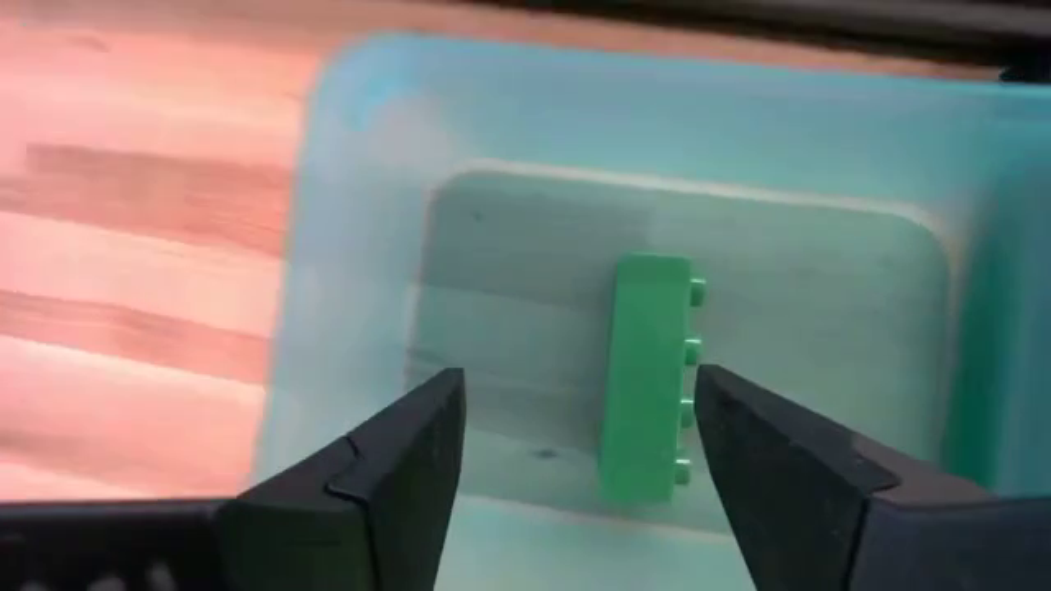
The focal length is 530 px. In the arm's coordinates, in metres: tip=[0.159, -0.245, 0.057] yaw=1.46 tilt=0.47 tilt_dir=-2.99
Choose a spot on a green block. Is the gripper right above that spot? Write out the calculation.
Green block: at (644, 465)
Where the gripper would land: (594, 373)
Offset right in the image ~ 0.014 m
Offset up in the image ~ -0.025 m
Image right, in the arm's axes = (cos(yaw), sin(yaw)) = (cos(1.46), sin(1.46)) = (0.111, 0.994)
Image up, in the arm's axes = (-sin(yaw), cos(yaw)) = (-0.994, 0.111)
Move = offset right * image right + offset up * image up = 0.014 * (0.111, 0.994) + (-0.025) * (-0.994, 0.111) = (0.026, 0.011) m
Goal = tip + move = (0.159, -0.245) + (0.026, 0.011) = (0.185, -0.234) m
Length of the move = sqrt(0.026**2 + 0.011**2) = 0.028 m
Lined up (within 0.02 m)? 0.028 >= 0.02, so no
